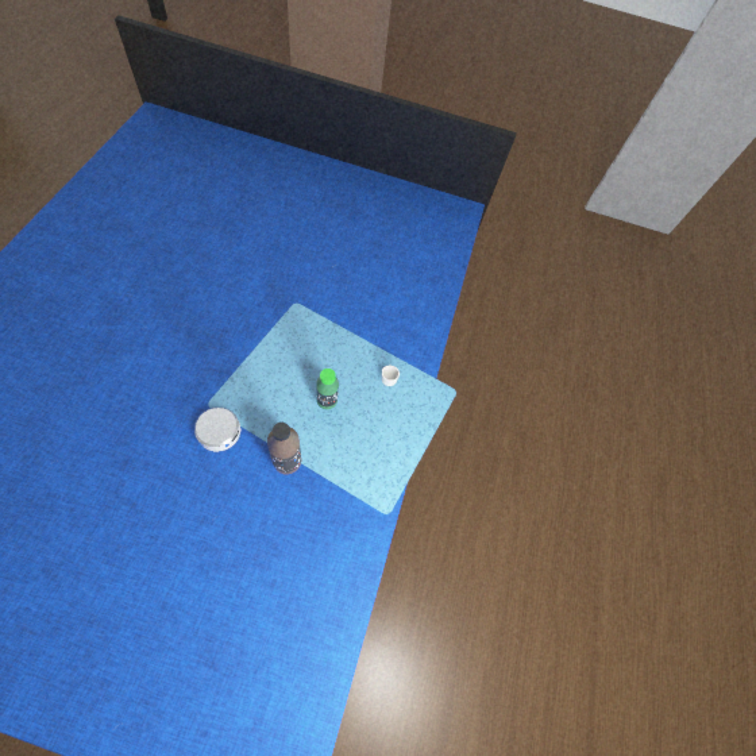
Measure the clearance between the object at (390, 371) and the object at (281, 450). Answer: 240 mm.
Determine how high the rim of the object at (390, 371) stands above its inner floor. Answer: 25 mm.
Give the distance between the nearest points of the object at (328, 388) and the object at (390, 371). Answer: 106 mm.
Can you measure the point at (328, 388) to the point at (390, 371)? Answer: 187 mm.
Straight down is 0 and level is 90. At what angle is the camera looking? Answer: 29°.
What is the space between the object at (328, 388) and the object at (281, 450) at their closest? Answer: 105 mm.
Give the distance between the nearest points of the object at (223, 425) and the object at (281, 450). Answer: 80 mm.
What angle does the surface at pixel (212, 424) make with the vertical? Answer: 90°.
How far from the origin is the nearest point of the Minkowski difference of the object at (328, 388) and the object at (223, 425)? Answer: 165 mm.
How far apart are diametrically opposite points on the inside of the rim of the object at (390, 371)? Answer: 34 mm.
